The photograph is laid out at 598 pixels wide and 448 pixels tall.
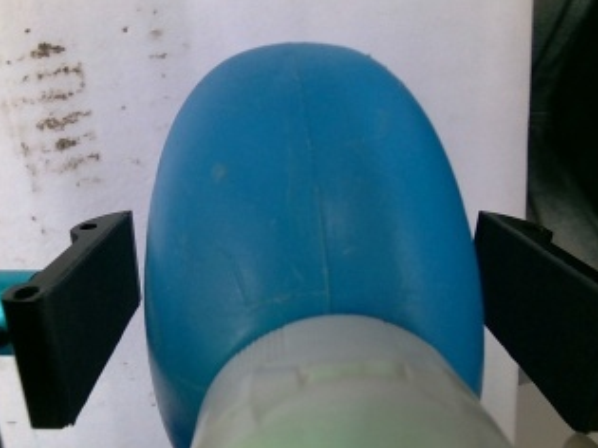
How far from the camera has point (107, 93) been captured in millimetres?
198

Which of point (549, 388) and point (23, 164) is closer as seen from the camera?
point (549, 388)

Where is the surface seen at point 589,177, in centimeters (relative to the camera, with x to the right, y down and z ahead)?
(23.2, -3.7, 34.9)

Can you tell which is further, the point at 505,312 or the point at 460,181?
the point at 460,181

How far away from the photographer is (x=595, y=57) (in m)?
0.320

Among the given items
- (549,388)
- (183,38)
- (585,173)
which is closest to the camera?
(549,388)

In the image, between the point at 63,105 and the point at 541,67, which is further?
the point at 541,67

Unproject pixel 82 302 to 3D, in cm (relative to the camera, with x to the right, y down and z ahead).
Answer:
(-4.2, 1.5, 7.6)

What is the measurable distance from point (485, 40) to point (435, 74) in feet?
0.093

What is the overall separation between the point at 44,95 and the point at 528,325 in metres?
0.221

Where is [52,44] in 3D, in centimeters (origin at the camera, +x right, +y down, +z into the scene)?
(-12.0, -8.7, 19.0)

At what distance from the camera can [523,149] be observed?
226 millimetres

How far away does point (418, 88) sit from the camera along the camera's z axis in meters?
0.213

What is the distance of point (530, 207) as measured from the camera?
37.4 centimetres

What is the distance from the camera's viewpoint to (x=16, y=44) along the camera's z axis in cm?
18.8

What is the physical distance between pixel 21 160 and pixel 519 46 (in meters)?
0.258

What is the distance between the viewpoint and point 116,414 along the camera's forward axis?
240mm

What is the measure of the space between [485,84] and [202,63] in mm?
143

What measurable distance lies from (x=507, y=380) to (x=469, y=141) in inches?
5.81

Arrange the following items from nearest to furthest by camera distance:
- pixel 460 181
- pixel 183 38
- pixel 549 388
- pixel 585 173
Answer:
pixel 549 388
pixel 183 38
pixel 460 181
pixel 585 173

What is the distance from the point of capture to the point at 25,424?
236 millimetres

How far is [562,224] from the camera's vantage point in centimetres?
36.5

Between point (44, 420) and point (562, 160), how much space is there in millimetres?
401
